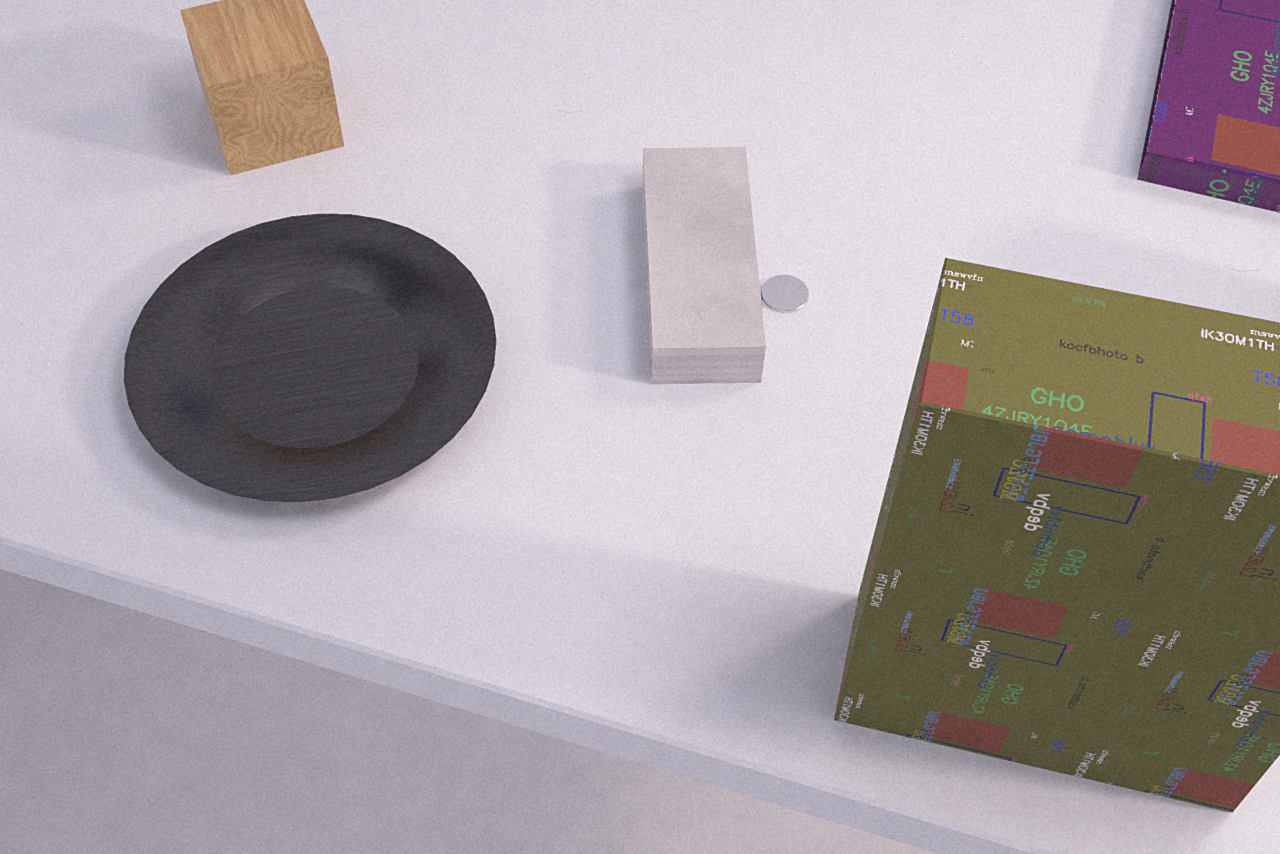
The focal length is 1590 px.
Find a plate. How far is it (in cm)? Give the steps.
Location: (310, 357)
Edges: (124, 379), (495, 335)
Apparent span = sqrt((495 - 124)^2 + (379 - 335)^2) = 374 px
Actual span: about 16.5 cm
Depth = focal length * actual span / apparent span = 1590 * 16.5 / 374 = 70.1 cm
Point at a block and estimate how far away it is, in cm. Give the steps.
Location: (701, 267)
Edges: (646, 268), (756, 262)
Apparent span = sqrt((756 - 646)^2 + (268 - 262)^2) = 110 px
Actual span: about 5.2 cm
Depth = focal length * actual span / apparent span = 1590 * 5.2 / 110 = 75.2 cm
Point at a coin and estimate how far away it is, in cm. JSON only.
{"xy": [785, 293], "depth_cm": 75.9}
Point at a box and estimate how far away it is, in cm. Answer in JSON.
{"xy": [1081, 540], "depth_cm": 49.5}
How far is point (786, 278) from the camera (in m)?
0.765
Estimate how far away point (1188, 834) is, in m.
0.607
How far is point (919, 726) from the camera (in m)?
0.618
